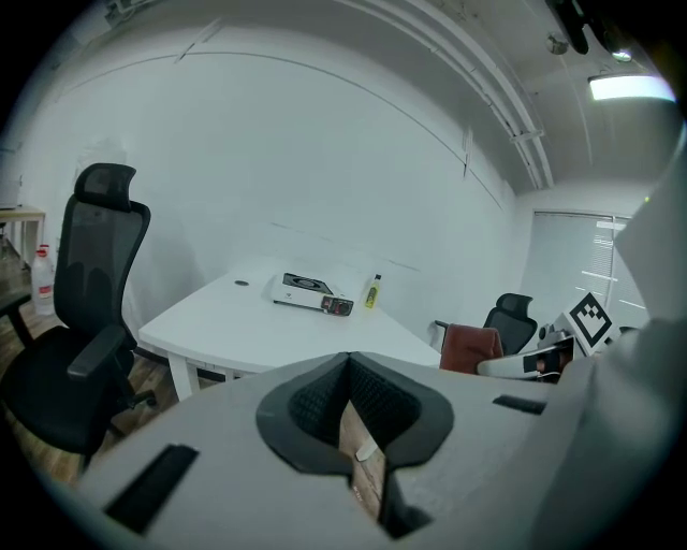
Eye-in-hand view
[request] What is the distance between the camera and the point at 276,175?
[reply] 73.1 cm.
[request] How much larger is the depth of the point at 345,167 than that of the point at 273,377?
[reply] The point at 345,167 is 76.2 cm farther back.
[request] what depth is the point at 476,260 at
[reply] About 138.7 cm from the camera.
[request] Now find how far the point at 345,167 is from the point at 474,212.
[reply] Somewhere around 132.5 cm.
[request] How far would I have to move to get from the point at 273,377 to the point at 476,260 in a straight line?
[reply] 190.6 cm or so.
